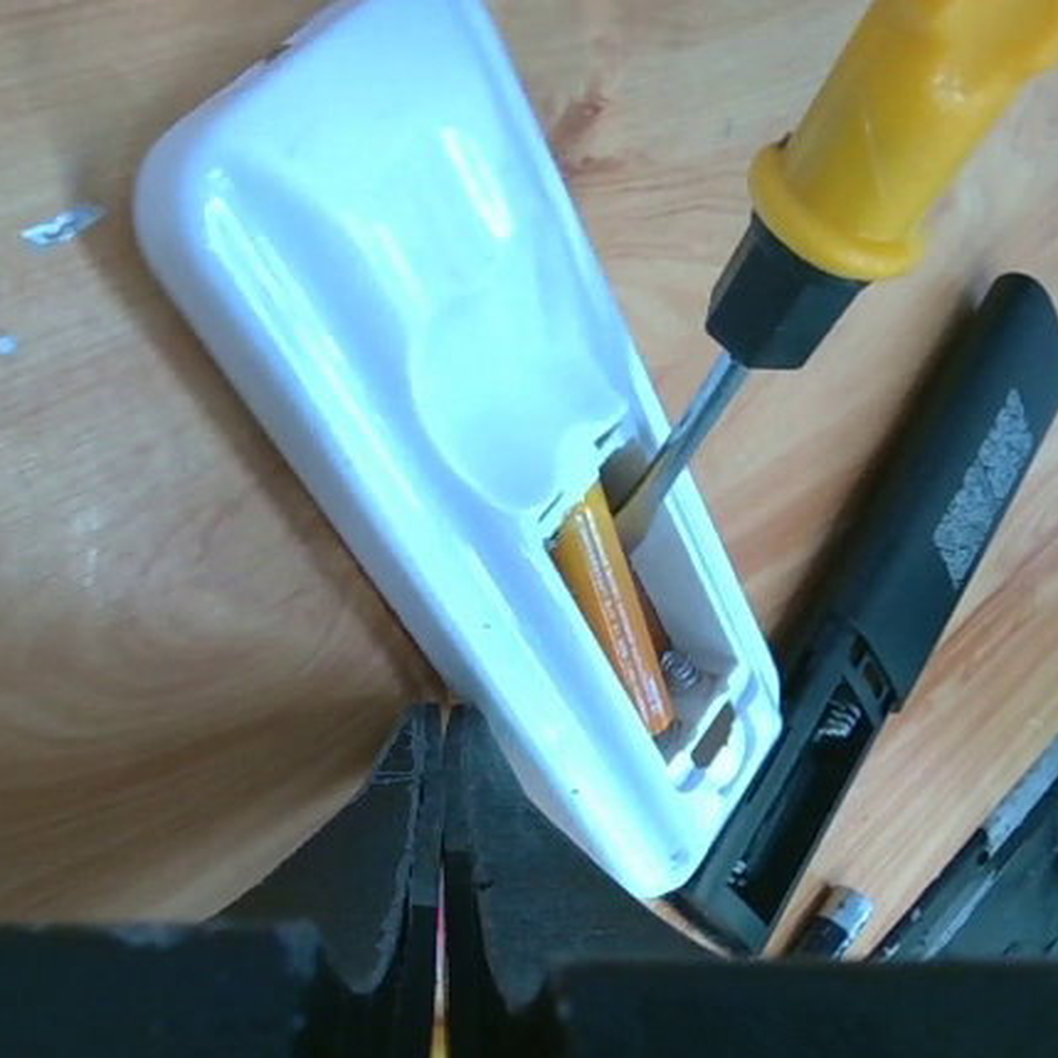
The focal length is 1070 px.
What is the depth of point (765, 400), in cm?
19.2
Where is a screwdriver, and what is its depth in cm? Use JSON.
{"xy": [928, 75], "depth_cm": 9.0}
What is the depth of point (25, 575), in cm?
11.3
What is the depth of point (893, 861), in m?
0.26
